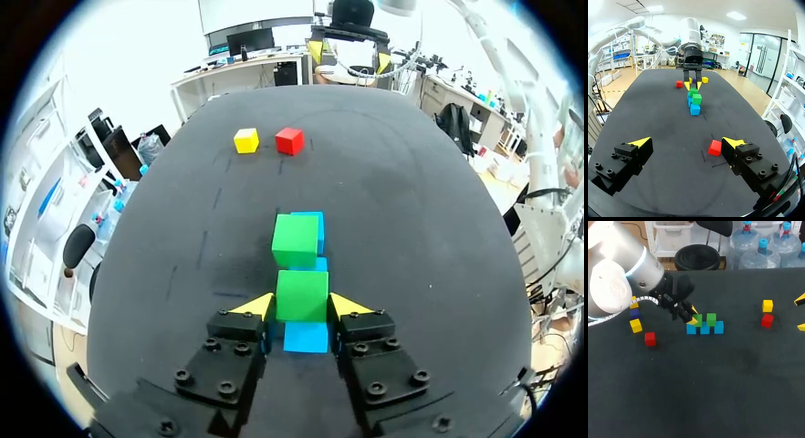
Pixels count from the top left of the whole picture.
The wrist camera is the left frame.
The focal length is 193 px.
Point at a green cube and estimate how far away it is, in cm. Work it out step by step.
Pixel: (301, 293)
Endpoints: (275, 296), (328, 296)
Span in pixels = 328 − 275 = 53 px
Actual span ≈ 3.0 cm
Distance from the camera = focal length × actual span / span in pixels = 193 × 3.0 / 53 = 10.9 cm
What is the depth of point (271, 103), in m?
0.426
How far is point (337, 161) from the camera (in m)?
0.267
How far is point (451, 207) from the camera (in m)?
0.211
